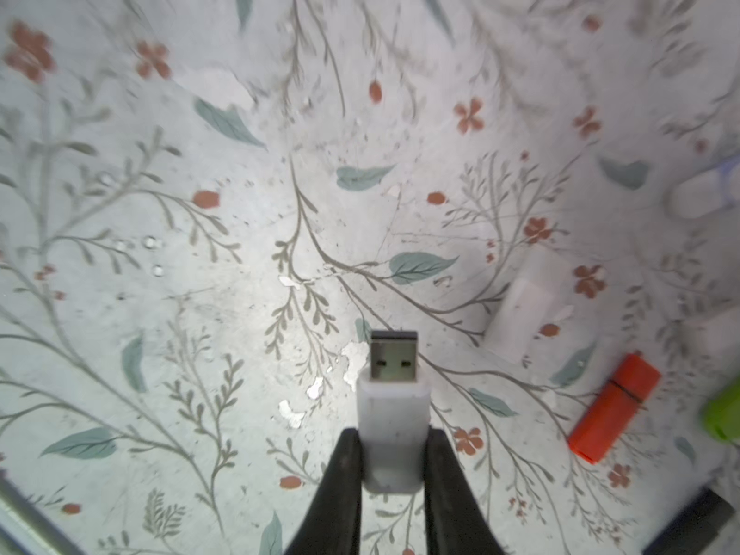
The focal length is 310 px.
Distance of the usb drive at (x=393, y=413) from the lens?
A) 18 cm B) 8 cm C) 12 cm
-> B
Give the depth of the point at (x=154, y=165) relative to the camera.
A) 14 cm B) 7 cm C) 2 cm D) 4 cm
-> A
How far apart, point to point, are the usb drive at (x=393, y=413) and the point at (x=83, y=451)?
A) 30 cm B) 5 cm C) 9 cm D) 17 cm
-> D
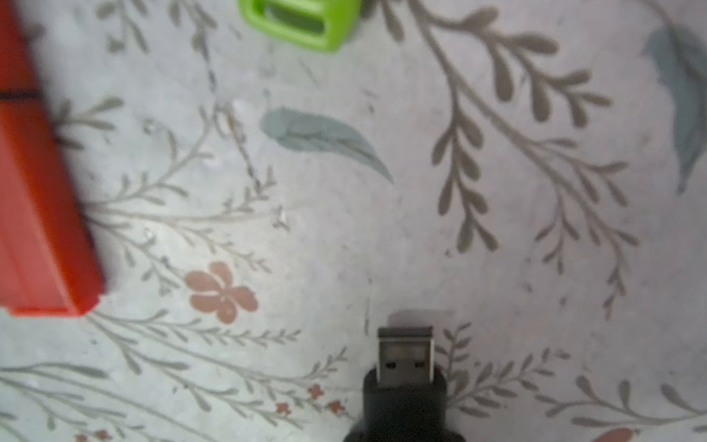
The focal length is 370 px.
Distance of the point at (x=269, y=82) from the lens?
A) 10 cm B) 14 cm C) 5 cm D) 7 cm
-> D
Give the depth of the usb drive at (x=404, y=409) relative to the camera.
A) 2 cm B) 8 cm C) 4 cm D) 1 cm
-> B
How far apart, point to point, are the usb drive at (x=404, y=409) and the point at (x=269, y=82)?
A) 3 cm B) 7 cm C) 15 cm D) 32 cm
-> B
